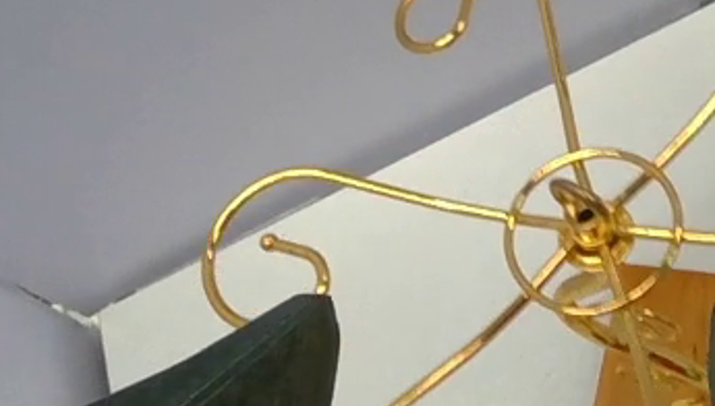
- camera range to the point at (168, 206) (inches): 27.9
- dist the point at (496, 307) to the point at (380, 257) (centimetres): 10.4
